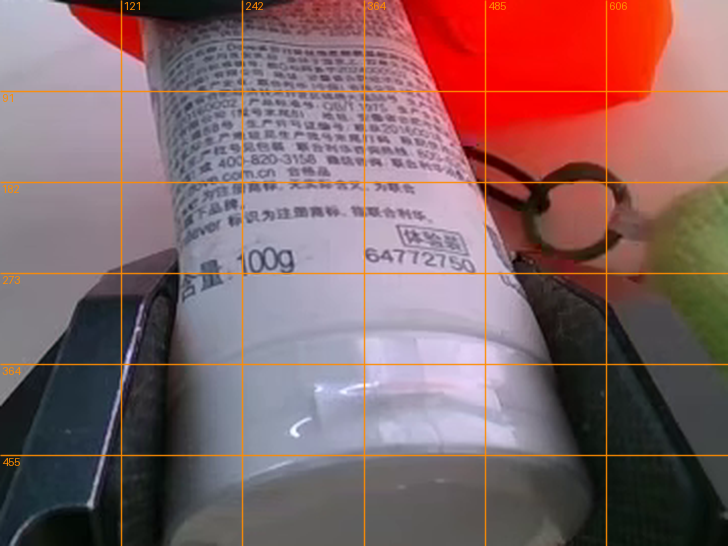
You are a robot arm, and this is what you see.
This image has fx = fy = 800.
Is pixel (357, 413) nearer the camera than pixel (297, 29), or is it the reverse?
pixel (357, 413)
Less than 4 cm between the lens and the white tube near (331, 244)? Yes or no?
no
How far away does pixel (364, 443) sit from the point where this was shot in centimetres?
~6.5 cm
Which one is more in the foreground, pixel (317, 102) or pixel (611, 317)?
pixel (611, 317)
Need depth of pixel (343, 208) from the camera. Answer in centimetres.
~8.3 cm
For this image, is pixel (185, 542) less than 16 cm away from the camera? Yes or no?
yes
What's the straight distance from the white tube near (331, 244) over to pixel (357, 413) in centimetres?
~1.9 cm
